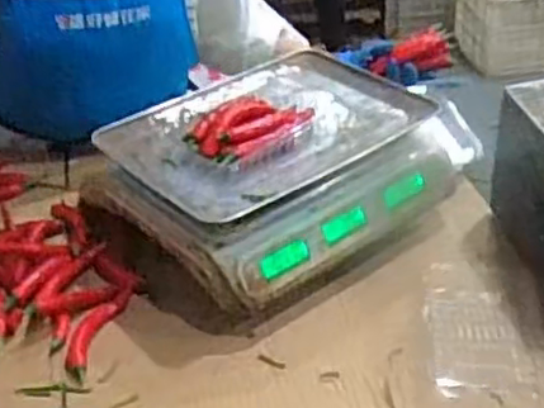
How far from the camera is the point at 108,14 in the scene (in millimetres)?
1009

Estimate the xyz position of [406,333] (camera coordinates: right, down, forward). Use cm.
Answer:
(13.0, 12.6, 82.0)

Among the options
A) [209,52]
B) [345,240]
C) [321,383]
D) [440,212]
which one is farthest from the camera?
[209,52]

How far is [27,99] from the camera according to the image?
1064 mm

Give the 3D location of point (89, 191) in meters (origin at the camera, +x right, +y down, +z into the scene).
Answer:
(-0.207, -0.014, 0.958)

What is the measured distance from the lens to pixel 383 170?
90.3 centimetres

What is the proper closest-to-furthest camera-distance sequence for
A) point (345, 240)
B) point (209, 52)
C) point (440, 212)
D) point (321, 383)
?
point (321, 383)
point (345, 240)
point (440, 212)
point (209, 52)

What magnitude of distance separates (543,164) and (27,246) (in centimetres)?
55.0

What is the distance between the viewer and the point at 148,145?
0.915 m

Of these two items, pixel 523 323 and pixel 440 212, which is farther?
pixel 440 212

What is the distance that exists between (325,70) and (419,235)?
0.774ft

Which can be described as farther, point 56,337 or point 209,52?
point 209,52

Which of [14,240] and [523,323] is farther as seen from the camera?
[14,240]

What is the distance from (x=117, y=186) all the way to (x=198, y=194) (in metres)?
0.142

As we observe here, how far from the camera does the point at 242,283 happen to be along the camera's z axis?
80.6 centimetres

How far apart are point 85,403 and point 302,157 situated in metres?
0.320

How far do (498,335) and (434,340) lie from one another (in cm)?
6.2

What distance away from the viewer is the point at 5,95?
3.441 feet

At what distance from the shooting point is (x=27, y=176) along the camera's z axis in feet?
3.473

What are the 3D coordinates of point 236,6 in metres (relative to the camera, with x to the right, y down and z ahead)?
(-0.051, -0.284, 1.198)

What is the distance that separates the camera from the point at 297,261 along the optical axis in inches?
33.15

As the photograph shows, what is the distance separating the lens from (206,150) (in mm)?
864

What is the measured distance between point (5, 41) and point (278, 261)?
1.469 feet
